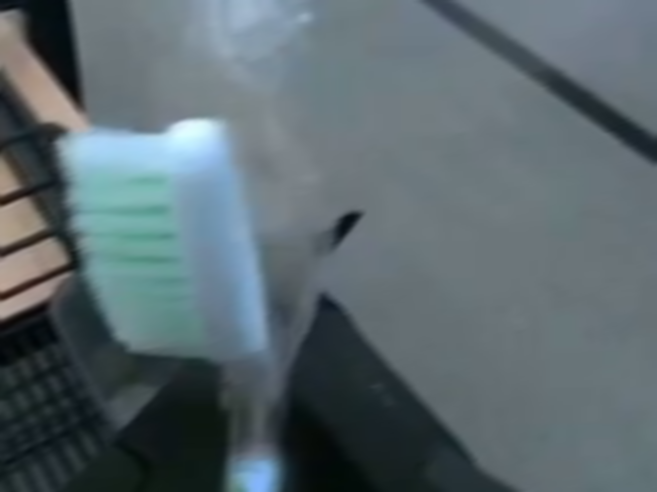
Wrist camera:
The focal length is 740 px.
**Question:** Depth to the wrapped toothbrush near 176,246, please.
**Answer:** About 0.08 m.

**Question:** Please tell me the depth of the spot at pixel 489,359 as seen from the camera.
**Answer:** Roughly 1.34 m from the viewpoint.

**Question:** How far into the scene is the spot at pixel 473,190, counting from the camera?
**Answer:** About 1.59 m from the camera.

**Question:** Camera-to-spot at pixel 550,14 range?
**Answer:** The depth is 2.05 m.

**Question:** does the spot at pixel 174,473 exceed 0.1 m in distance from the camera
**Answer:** nope

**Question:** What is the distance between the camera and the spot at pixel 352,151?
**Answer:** It's roughly 1.62 m from the lens.

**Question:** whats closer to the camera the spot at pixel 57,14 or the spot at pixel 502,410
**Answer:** Going with the spot at pixel 57,14.

